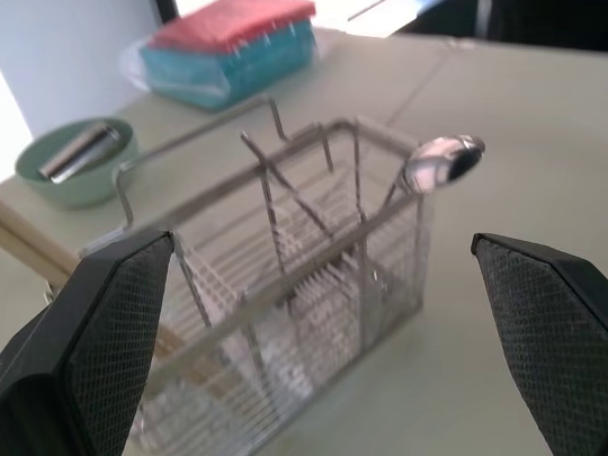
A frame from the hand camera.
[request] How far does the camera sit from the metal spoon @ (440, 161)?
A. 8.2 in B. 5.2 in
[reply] A
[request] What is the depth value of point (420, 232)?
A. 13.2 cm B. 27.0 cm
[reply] B
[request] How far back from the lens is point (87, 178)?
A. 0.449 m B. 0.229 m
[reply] A
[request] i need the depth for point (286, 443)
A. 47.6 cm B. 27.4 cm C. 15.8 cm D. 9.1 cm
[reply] B
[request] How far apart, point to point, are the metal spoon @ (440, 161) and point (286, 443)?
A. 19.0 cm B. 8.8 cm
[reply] A
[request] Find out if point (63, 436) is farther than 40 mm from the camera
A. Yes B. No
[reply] A
